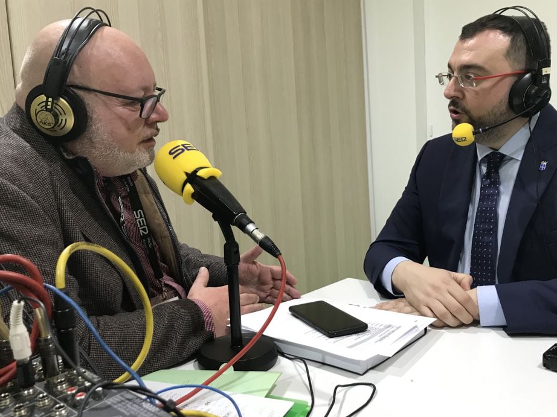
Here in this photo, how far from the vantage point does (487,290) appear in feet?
3.55

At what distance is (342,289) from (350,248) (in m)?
1.94

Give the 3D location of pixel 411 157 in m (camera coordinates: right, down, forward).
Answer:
(0.92, -0.35, 3.35)

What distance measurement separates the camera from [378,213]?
3553mm

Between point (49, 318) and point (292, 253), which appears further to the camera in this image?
point (292, 253)

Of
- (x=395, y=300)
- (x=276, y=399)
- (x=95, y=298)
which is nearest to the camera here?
(x=276, y=399)

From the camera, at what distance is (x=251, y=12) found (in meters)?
2.58

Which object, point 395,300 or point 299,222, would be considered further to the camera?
point 299,222

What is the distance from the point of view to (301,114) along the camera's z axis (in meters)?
2.91

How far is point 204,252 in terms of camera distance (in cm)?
230

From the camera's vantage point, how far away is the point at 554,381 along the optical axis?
82cm

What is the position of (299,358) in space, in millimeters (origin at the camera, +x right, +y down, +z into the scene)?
(43, 297, 965)

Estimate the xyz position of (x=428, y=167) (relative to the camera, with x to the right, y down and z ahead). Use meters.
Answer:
(0.52, -0.14, 1.68)

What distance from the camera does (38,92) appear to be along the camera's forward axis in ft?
3.62

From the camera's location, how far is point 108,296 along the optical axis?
107cm

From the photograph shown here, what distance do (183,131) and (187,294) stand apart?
1110mm

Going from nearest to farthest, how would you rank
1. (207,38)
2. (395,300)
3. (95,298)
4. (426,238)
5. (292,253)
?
(95,298)
(395,300)
(426,238)
(207,38)
(292,253)

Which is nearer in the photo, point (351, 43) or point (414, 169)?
point (414, 169)

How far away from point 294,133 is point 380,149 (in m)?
0.88

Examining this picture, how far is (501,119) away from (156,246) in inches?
43.7

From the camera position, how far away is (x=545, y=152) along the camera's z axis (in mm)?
1384

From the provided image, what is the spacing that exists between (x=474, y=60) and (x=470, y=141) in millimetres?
274

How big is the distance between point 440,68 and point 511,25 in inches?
68.2
